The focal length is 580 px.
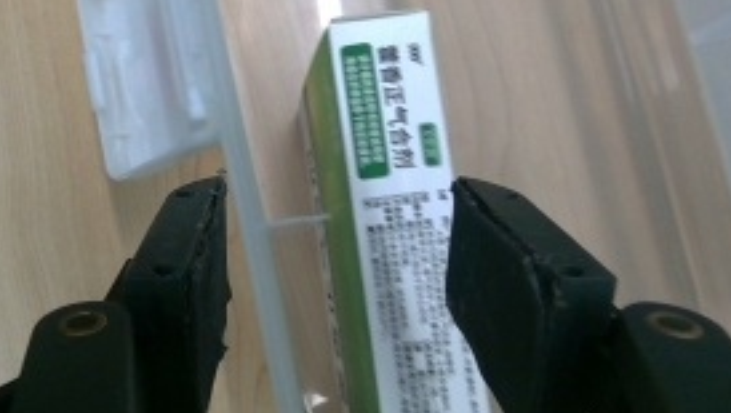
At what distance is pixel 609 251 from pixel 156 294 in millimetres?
234

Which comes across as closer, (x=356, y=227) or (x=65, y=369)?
(x=65, y=369)

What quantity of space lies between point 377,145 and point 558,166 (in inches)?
5.39

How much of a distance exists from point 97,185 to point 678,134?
0.834 ft

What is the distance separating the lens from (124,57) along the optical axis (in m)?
0.18

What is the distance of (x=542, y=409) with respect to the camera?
78 millimetres

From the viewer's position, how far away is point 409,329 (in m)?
0.15

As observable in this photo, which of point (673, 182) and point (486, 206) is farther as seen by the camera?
point (673, 182)

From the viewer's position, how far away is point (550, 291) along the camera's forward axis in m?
0.07

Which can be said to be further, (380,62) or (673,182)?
(673,182)

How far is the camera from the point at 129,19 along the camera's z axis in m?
0.18

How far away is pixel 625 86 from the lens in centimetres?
27.3

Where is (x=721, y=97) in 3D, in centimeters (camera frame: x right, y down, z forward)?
(15.8, -5.0, 28.0)

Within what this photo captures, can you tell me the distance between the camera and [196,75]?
14.3 cm

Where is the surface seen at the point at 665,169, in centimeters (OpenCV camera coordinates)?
(13.0, -1.7, 27.2)

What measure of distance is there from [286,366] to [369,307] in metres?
0.10

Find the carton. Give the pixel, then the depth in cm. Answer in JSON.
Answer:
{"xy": [390, 121], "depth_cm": 15.3}

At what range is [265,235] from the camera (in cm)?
23.9
